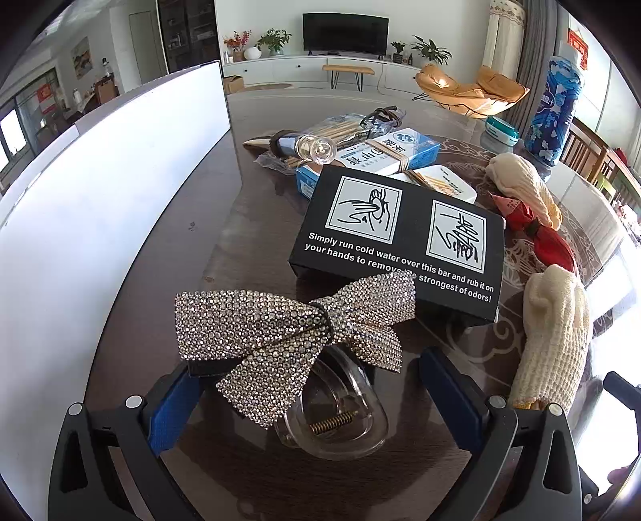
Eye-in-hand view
whether the white container at pixel (446, 182) is farther from the viewer than the rhinestone bow clip at pixel (293, 341)
Write 1 for yes and 0 for no.
Answer: 1
Determine whether the surface at (155, 164) is positioned farther from the camera than the surface at (261, 456). Write 1 for yes and 0 for no.
Answer: 1
Is the surface at (236, 150) nearer the camera than the surface at (421, 261) is? Write 1 for yes and 0 for no.
Answer: 0
Estimate depth: the surface at (395, 382). (in cm) Digits only.
Answer: 10.8
In the actual world, the white container at pixel (446, 182) is how far from the rhinestone bow clip at pixel (293, 341)? (in cm) Digits only.
Answer: 18.5
I'd like the distance from the camera to the surface at (237, 323). (in cm) Digits only.
Answer: 6.6
